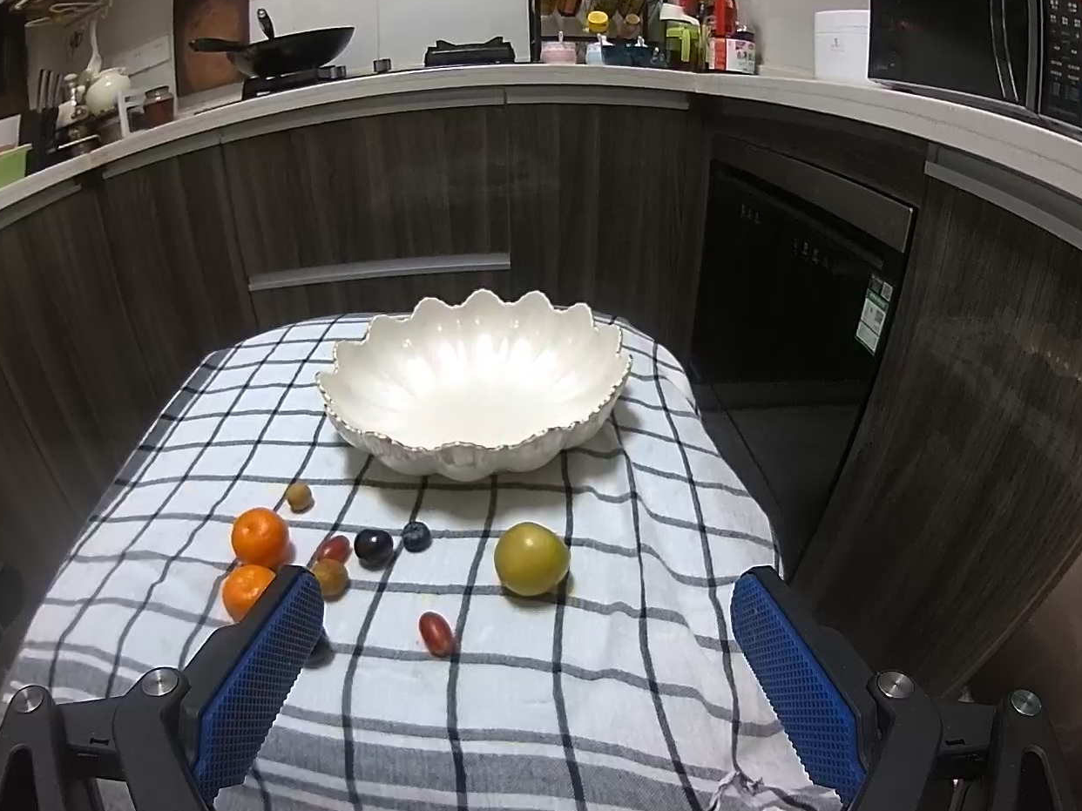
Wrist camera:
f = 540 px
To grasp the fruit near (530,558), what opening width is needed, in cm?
approx. 4.6 centimetres
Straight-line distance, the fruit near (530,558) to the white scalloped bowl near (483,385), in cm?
approx. 26.4 centimetres
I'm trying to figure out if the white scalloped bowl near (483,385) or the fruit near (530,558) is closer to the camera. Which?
the fruit
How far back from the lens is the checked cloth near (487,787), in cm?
approx. 23.3 centimetres
